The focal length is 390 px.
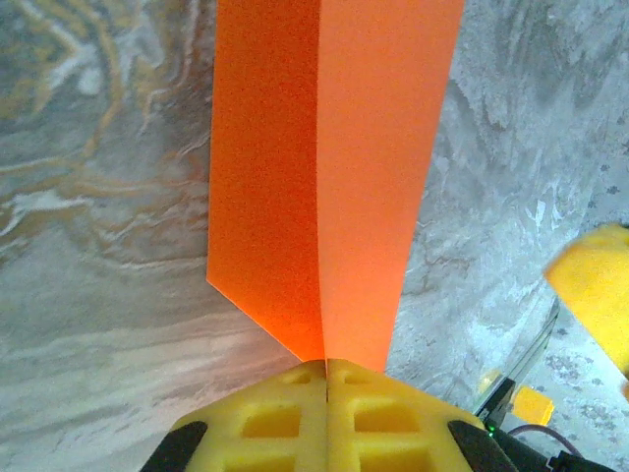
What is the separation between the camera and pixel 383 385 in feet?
0.25

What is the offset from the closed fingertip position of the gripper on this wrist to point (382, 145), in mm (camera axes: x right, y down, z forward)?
(18, -63, 27)

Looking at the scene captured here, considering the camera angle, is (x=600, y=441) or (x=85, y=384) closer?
(x=85, y=384)

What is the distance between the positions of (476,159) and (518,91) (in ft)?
0.16

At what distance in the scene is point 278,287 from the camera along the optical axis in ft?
0.28

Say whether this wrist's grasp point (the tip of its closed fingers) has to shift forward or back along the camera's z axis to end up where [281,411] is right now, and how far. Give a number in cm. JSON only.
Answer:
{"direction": "back", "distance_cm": 2.2}

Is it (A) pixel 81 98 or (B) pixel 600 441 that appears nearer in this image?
(A) pixel 81 98

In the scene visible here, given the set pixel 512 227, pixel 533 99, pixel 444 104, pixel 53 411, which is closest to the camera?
pixel 53 411

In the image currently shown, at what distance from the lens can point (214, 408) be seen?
6.7 centimetres

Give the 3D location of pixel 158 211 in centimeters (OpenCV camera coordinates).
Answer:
(-3.4, -0.5, 8.1)

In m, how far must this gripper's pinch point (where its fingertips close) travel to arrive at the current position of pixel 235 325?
0.03

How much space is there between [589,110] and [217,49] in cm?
36.5

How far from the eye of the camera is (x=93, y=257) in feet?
0.24

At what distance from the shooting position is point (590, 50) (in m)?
0.28

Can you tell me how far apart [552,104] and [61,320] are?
290 mm

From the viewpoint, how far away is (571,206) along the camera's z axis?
408 millimetres

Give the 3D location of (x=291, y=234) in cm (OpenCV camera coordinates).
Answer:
(-0.6, 0.0, 8.2)

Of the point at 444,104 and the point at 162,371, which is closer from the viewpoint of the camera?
the point at 162,371

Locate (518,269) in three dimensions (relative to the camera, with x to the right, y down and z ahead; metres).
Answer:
(0.168, 0.028, 0.324)

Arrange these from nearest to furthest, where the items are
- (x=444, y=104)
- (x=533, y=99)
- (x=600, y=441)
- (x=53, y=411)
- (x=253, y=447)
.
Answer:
(x=253, y=447)
(x=53, y=411)
(x=444, y=104)
(x=533, y=99)
(x=600, y=441)

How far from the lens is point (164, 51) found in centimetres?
7.2

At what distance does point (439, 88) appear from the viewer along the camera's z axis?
0.474 ft

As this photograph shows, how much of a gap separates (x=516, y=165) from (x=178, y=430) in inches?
9.46

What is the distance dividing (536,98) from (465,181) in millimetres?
85

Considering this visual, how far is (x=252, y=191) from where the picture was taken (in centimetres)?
8.2

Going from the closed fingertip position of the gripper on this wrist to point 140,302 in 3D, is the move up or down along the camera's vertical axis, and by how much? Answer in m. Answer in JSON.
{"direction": "up", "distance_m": 0.021}

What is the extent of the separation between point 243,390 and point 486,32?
16.4 cm
